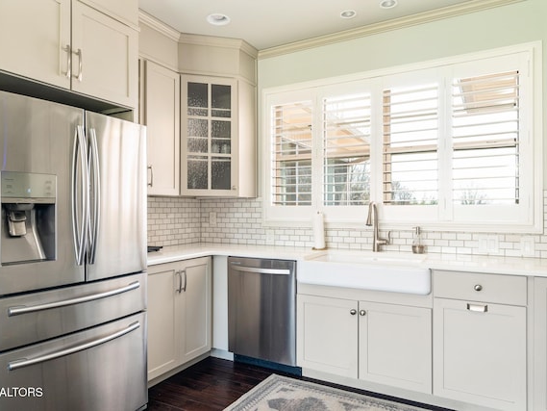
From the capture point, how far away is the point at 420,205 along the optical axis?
3186 millimetres

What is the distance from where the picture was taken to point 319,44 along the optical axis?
141 inches

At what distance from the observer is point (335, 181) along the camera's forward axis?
3.53 meters

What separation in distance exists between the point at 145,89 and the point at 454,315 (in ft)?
8.52

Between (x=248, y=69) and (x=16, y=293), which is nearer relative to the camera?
(x=16, y=293)

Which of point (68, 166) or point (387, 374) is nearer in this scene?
point (68, 166)

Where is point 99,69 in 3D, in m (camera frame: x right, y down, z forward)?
(-0.95, -0.74, 2.28)

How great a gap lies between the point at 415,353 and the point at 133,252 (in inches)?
71.6

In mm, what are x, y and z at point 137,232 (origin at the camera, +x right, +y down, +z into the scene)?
(-784, 155, 2427)

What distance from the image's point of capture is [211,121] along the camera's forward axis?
3572mm

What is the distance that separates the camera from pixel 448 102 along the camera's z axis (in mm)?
3094

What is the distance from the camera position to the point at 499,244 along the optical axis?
296 cm

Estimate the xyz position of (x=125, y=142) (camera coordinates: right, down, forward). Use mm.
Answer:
(-829, -350, 2350)

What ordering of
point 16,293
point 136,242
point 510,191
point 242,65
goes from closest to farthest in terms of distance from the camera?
point 16,293 < point 136,242 < point 510,191 < point 242,65

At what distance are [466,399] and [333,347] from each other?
842 millimetres

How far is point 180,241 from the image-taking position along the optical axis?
3867 millimetres

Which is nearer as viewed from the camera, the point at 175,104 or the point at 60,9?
the point at 60,9

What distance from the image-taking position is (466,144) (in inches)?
119

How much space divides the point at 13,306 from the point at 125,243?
653mm

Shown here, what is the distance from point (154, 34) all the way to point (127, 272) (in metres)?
1.88

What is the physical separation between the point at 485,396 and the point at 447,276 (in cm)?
70

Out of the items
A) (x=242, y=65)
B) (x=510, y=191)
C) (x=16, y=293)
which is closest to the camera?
(x=16, y=293)

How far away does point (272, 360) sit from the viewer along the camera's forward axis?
313cm
